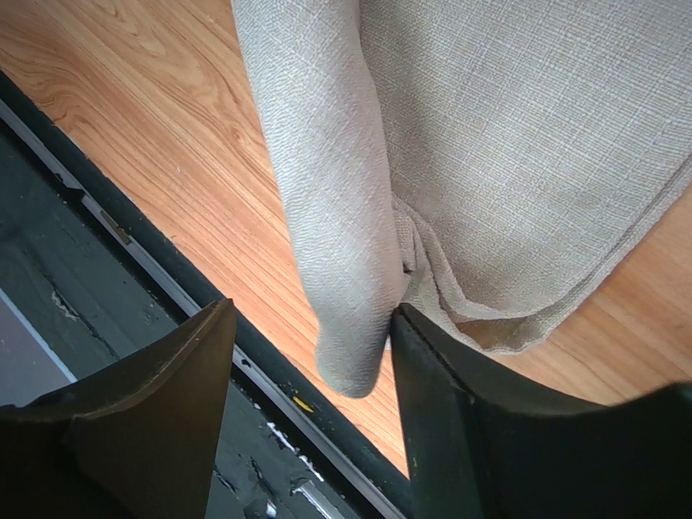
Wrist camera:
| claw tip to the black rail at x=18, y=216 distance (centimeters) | 26.3 |
